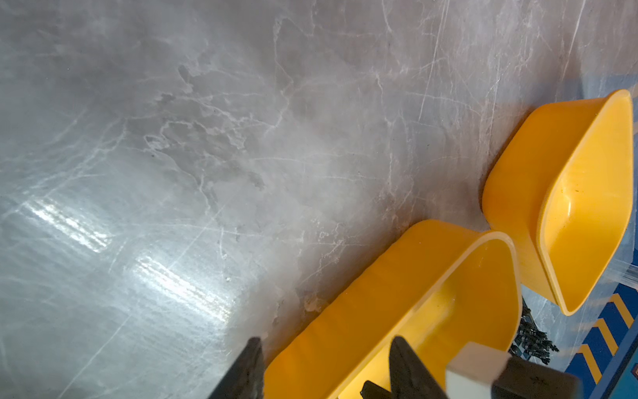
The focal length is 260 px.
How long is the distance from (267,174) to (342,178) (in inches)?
2.22

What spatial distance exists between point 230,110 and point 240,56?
28 mm

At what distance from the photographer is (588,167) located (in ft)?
1.04

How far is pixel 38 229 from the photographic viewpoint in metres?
0.13

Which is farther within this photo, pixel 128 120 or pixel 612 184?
pixel 612 184

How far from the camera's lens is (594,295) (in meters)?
0.59

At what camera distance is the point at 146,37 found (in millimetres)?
128

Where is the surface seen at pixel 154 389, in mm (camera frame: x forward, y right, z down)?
(173, -106, 114)

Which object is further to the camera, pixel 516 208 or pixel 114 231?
pixel 516 208

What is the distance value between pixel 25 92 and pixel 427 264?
230 millimetres

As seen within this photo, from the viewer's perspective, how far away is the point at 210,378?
189 mm

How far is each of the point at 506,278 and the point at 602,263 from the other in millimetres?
238

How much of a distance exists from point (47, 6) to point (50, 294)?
123 mm

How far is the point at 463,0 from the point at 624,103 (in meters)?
0.18

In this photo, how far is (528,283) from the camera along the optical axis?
1.077 ft

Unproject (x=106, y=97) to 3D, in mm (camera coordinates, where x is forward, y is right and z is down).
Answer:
(127, -99, -44)

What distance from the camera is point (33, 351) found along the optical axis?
0.14m

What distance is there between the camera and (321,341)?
18.9cm

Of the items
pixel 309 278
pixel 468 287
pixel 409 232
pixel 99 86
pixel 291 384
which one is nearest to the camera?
pixel 99 86

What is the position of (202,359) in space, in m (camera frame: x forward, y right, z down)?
(0.182, -0.079, 0.102)

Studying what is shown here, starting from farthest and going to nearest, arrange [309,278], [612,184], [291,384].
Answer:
[612,184] → [309,278] → [291,384]

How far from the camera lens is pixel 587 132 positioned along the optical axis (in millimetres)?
215

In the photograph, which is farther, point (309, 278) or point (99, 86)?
point (309, 278)
